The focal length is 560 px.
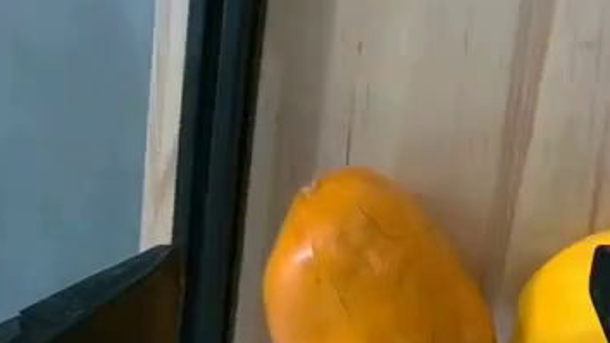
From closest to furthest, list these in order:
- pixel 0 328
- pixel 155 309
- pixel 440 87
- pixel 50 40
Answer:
pixel 0 328 < pixel 155 309 < pixel 440 87 < pixel 50 40

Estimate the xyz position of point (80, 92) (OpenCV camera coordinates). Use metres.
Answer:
(-0.087, -0.031, 0.222)

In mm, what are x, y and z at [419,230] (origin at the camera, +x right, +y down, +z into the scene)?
(31, 16, 146)

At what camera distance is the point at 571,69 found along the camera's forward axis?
0.164 m

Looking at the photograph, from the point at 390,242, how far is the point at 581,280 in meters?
0.053

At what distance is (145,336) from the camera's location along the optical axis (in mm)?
92

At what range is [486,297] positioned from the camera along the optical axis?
0.183m

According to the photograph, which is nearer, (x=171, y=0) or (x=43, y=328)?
(x=43, y=328)

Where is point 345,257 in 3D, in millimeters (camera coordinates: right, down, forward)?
(10, 21, 138)

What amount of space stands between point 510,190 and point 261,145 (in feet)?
0.283

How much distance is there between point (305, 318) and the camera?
14.2 centimetres

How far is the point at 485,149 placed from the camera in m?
0.176

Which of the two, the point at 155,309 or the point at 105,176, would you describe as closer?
the point at 155,309

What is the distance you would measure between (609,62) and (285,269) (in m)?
0.112

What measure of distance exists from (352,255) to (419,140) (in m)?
0.060

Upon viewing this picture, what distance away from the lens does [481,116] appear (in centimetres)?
17.4

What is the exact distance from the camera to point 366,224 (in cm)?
13.9

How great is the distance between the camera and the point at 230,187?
0.636 ft

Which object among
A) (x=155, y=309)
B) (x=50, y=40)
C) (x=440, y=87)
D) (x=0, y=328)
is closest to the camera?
(x=0, y=328)

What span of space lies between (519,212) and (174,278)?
0.117 m

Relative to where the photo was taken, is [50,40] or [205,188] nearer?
[205,188]

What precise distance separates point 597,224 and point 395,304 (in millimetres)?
77

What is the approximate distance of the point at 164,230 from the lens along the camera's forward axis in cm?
19.9
